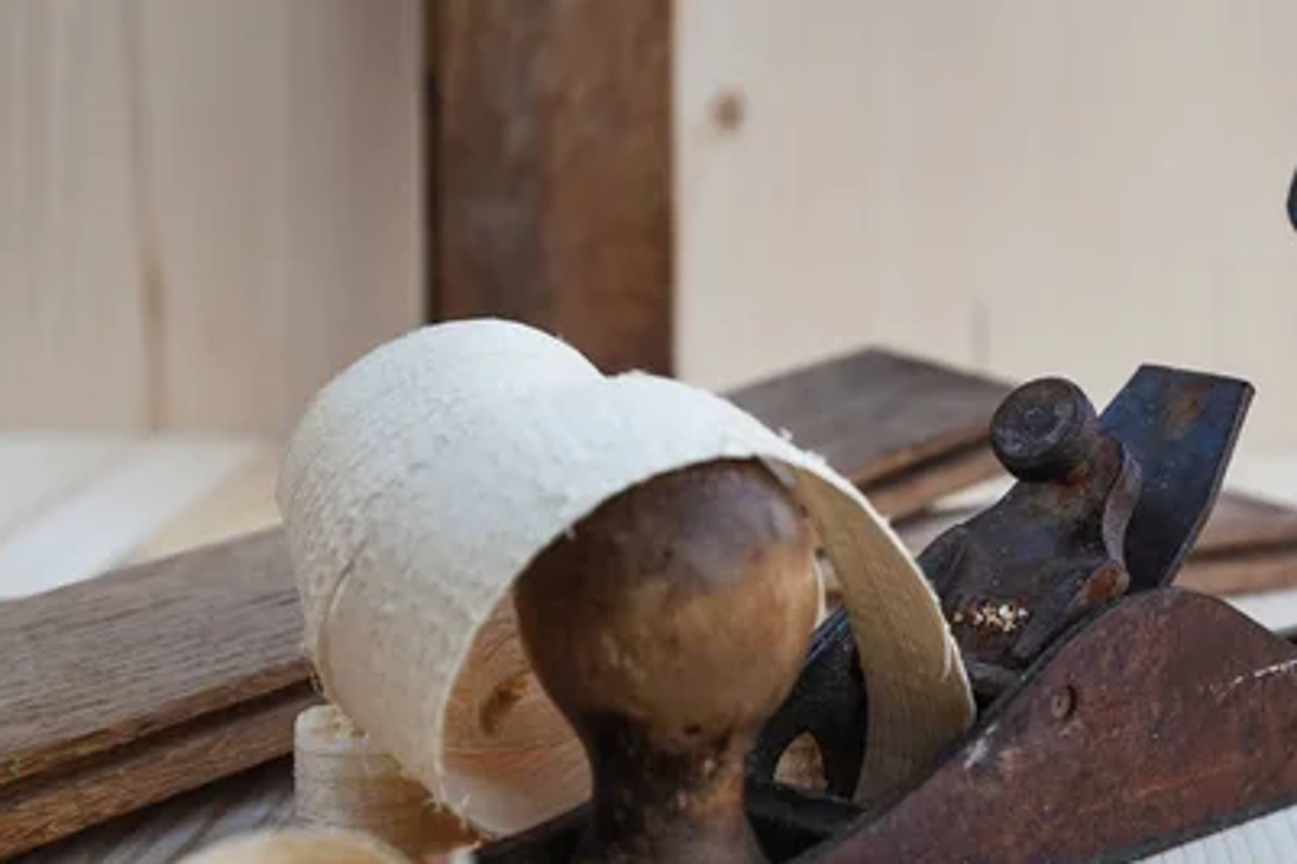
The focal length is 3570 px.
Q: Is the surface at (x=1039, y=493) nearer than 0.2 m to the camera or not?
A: No
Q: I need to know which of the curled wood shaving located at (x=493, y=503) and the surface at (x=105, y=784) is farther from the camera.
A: The surface at (x=105, y=784)
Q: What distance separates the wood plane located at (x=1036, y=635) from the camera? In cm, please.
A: 56.2 cm
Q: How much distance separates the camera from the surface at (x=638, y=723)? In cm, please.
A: 50.9 cm
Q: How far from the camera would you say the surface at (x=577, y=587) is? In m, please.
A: 0.495 m
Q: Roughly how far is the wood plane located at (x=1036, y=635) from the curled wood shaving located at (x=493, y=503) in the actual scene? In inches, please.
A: 4.1 in
